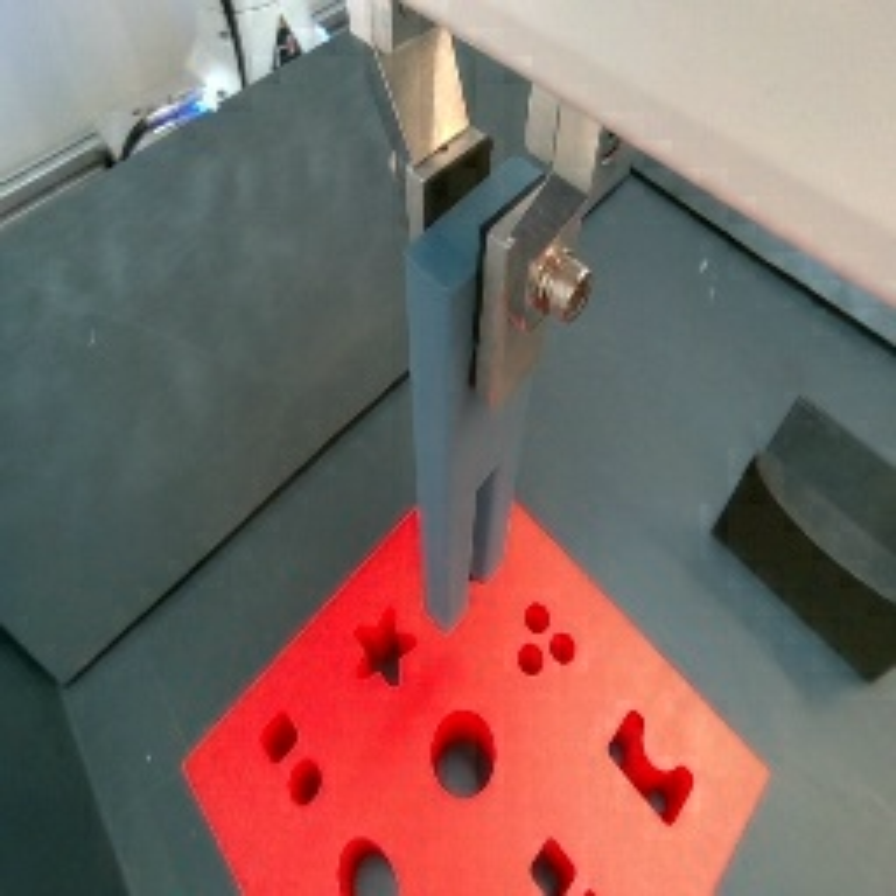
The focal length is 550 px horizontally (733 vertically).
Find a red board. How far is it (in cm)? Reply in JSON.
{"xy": [355, 803], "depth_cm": 29.4}
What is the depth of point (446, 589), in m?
0.205
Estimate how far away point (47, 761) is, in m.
0.329
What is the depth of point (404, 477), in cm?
44.2
